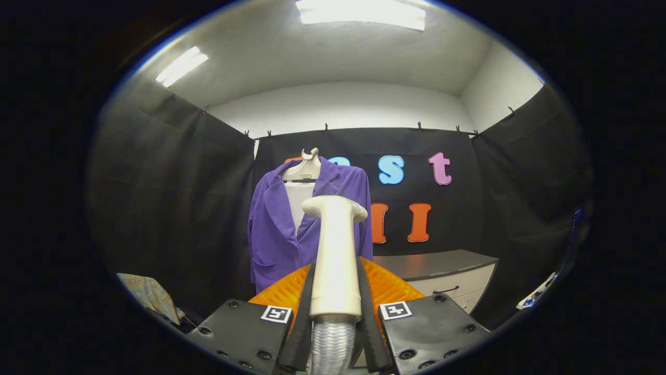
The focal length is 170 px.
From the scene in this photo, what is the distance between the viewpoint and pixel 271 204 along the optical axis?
567 mm

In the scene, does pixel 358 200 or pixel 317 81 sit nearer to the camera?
pixel 358 200

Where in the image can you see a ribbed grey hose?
(331,344)

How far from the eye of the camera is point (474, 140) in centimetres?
112.8

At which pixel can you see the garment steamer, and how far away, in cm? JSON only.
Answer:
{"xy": [336, 250], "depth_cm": 11.8}

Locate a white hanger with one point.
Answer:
[304, 168]

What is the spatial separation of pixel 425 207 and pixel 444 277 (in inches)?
29.34

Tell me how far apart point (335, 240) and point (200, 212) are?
1.100m

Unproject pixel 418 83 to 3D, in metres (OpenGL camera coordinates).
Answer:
(1.218, 1.914, -1.813)

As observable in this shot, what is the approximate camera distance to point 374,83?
1964mm

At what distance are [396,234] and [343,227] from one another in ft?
3.639

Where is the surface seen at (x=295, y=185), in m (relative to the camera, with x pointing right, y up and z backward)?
(-0.151, 0.038, -0.606)

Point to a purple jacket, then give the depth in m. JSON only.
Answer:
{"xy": [276, 228], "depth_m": 0.539}

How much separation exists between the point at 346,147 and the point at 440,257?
3.653ft

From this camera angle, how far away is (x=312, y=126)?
146.9 centimetres

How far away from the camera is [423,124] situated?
1283mm

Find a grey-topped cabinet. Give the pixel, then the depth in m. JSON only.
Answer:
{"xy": [442, 266], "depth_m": 0.535}

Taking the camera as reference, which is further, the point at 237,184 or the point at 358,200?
the point at 237,184

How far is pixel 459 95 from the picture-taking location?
5.750ft

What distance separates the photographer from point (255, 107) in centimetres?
208.9

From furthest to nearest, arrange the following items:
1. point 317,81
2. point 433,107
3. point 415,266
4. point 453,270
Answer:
point 317,81 > point 433,107 > point 415,266 > point 453,270

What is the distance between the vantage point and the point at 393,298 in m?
0.076
